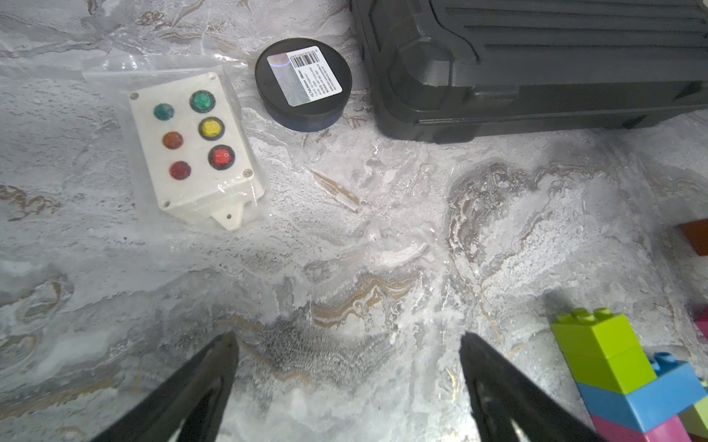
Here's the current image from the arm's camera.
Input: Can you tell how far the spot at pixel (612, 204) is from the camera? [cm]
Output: 24.5 cm
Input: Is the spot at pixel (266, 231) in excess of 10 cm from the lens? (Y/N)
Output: Y
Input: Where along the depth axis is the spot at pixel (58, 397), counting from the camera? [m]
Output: 0.139 m
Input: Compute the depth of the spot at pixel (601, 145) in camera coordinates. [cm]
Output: 27.1 cm
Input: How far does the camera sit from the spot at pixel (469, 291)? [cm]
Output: 19.4 cm
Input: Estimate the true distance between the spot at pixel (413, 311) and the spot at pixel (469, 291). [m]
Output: 0.050 m
